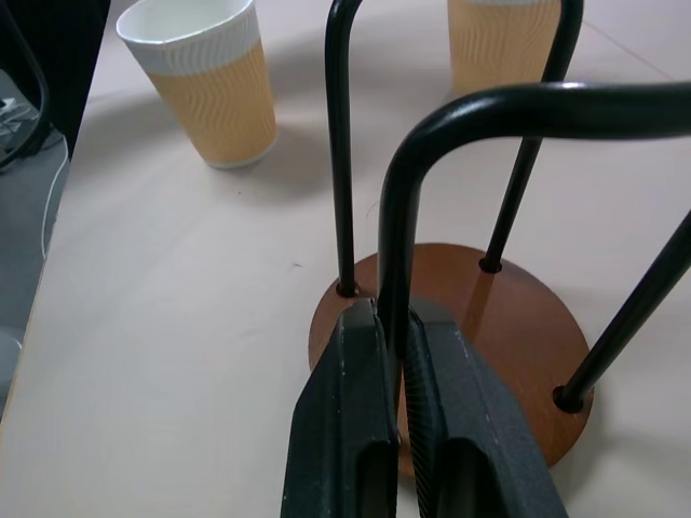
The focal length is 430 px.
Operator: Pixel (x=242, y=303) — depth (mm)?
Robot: 196 mm
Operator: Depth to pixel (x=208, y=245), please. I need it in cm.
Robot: 22.4 cm
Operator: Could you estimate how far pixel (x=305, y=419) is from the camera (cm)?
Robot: 6.4 cm
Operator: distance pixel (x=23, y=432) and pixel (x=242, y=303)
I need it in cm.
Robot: 10.2 cm
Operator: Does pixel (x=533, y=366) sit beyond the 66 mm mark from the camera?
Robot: yes
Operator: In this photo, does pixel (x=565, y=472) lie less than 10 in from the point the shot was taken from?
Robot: yes
